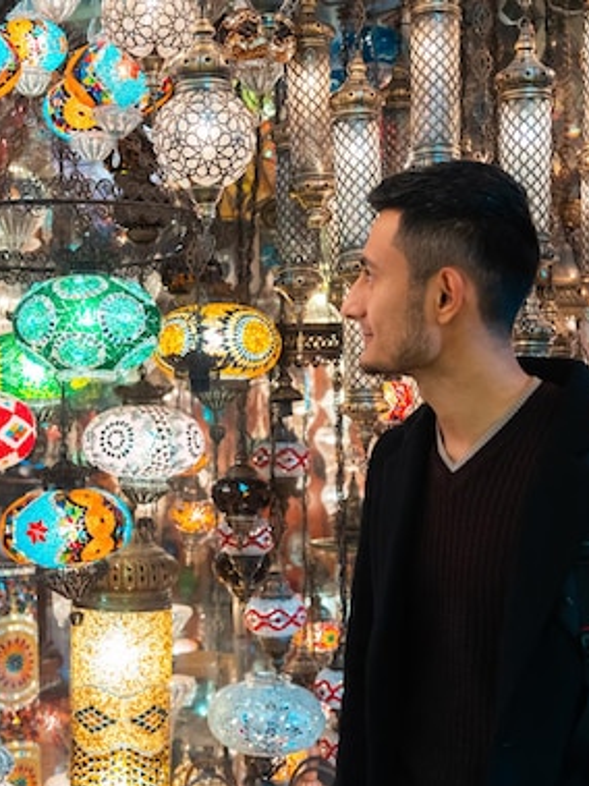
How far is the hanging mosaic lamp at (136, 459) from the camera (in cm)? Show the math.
Opposite edges: (82, 448), (205, 448)
Real span ≈ 22.6 cm
Span in the image = 205 - 82 = 123 px
Focal length ≈ 1290 px
Distance = focal length × real span / span in the image = 1290 × 22.6 / 123 = 237.0 cm
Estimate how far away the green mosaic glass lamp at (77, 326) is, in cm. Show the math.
Opposite edges: (12, 326), (161, 326)
Real span ≈ 26.4 cm
Span in the image = 161 - 12 = 149 px
Distance = focal length × real span / span in the image = 1290 × 26.4 / 149 = 228.6 cm
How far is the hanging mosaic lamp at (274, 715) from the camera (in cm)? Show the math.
Opposite edges: (207, 715), (326, 715)
Real span ≈ 22.7 cm
Span in the image = 326 - 207 = 119 px
Distance = focal length × real span / span in the image = 1290 × 22.7 / 119 = 246.1 cm
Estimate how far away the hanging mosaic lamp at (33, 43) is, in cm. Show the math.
Opposite edges: (22, 0), (40, 96)
Real span ≈ 17.5 cm
Span in the image = √((40 - 22)² + (96 - 0)²) = 98 px
Distance = focal length × real span / span in the image = 1290 × 17.5 / 98 = 230.4 cm
